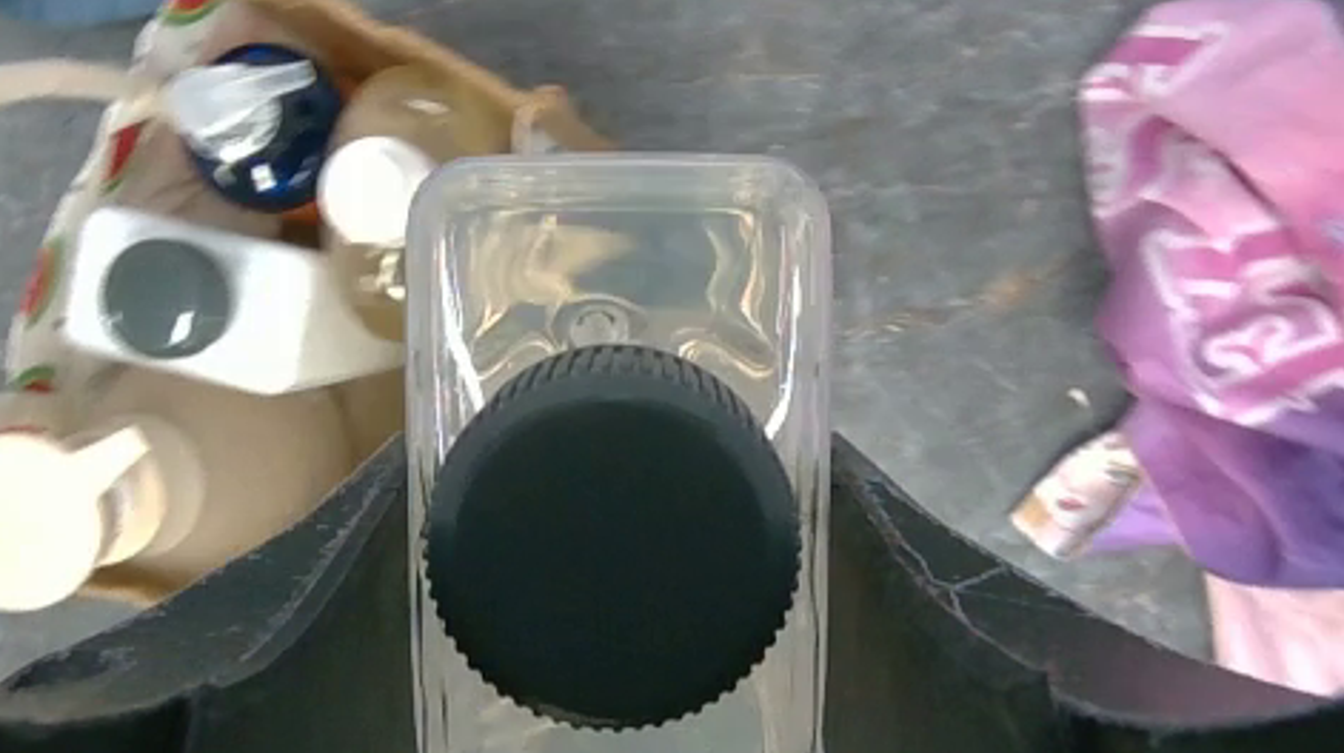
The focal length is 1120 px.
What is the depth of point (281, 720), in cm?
8.5
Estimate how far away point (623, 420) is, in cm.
11.0
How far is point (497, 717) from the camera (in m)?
0.126
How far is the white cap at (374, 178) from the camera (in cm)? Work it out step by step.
Physical size: about 3.1 cm
Opposite edges: (348, 237), (393, 138)
Apparent size = sqrt((393 - 348)^2 + (237 - 138)^2) = 109 px
Distance = focal length * physical size / apparent size = 1120 * 3.1 / 109 = 31.9 cm
